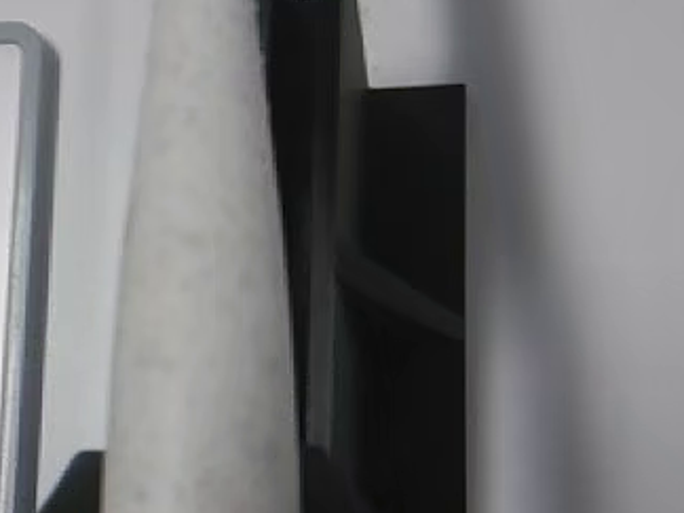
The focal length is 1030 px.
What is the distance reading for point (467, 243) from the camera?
0.320 metres

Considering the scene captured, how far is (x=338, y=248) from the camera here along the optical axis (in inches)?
7.64

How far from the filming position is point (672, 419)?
12.08 inches

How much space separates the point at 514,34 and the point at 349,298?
15.0cm

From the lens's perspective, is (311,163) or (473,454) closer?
(311,163)

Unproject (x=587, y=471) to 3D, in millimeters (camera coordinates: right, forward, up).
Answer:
(70, 306, -62)

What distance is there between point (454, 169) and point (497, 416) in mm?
75

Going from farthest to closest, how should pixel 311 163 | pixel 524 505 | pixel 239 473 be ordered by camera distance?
1. pixel 524 505
2. pixel 311 163
3. pixel 239 473

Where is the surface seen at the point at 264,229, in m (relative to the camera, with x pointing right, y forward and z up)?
(-0.008, 0.107, 0.003)

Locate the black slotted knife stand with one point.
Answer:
(389,273)

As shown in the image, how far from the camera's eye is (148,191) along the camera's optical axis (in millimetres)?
106

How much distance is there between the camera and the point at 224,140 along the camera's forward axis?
10.9cm

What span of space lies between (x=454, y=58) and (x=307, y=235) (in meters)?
0.158

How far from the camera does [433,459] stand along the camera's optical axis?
0.305 m

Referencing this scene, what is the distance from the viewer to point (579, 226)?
0.319m

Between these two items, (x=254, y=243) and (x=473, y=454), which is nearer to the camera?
(x=254, y=243)

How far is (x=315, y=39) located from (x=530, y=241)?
135mm

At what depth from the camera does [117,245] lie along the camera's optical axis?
12.91 inches
